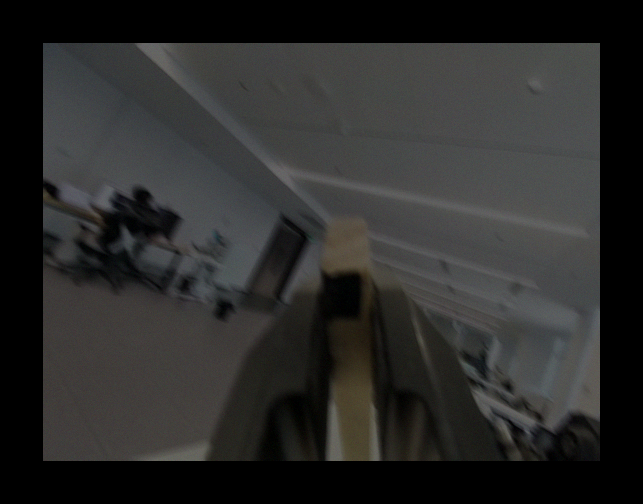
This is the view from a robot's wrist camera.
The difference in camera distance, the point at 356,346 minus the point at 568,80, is -1.3 metres.
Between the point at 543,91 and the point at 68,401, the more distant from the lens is the point at 543,91.
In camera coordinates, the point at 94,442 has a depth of 1.2 metres.
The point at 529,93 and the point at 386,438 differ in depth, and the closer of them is the point at 386,438.
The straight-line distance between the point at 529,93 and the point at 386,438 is 2.2 metres.
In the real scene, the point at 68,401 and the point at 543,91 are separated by 3.1 metres, point to point.
